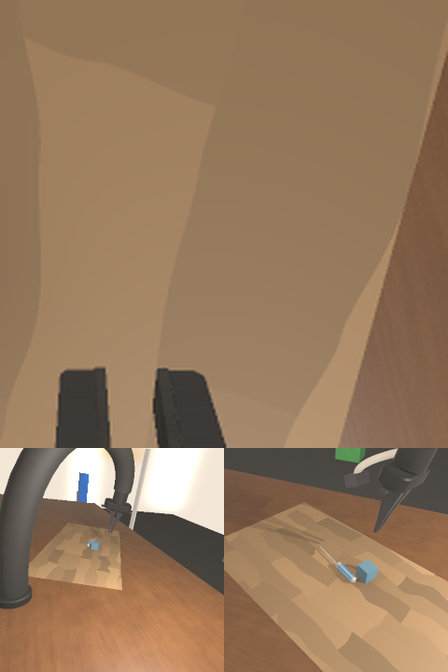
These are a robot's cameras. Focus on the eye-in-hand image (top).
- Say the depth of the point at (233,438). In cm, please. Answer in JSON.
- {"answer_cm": 20.2}
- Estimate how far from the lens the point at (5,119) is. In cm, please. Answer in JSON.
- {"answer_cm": 16.1}
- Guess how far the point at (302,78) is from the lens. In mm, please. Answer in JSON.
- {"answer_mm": 166}
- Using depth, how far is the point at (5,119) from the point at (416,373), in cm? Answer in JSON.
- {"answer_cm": 12.1}
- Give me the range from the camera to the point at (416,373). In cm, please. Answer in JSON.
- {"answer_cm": 20.0}
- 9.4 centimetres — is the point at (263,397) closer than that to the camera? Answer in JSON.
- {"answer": false}
